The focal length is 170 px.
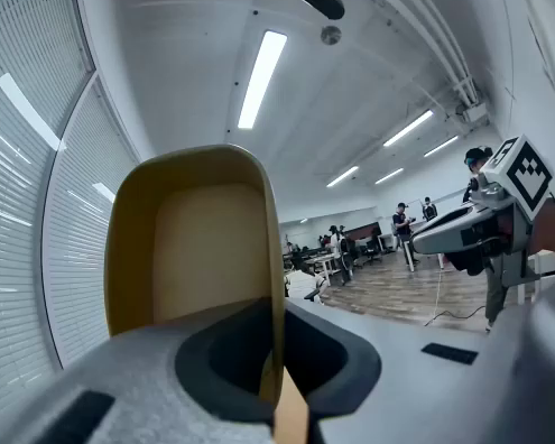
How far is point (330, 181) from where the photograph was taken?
20.060ft

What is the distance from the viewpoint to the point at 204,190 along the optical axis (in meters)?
0.14

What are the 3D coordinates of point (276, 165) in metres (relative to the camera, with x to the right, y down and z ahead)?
(-0.026, -1.648, 4.744)

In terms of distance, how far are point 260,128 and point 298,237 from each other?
3.91 metres

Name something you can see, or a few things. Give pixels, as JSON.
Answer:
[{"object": "container", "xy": [193, 244]}]

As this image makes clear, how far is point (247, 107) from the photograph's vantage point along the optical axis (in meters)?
1.67

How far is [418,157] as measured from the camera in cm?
515.3

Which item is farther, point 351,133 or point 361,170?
point 361,170

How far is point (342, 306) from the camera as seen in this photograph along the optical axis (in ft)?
9.94

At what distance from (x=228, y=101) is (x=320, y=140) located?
8.337 feet

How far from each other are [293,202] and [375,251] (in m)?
3.68

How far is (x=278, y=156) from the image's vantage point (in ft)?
14.23

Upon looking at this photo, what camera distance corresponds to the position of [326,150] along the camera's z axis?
4.49 metres

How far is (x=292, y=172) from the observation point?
17.404ft

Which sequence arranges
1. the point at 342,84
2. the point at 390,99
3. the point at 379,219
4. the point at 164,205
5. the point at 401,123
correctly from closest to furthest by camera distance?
the point at 164,205
the point at 342,84
the point at 390,99
the point at 401,123
the point at 379,219

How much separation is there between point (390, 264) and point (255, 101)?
563.6cm

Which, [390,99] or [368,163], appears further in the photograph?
[368,163]

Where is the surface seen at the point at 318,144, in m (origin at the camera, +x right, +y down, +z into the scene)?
(1.106, -2.045, 4.139)
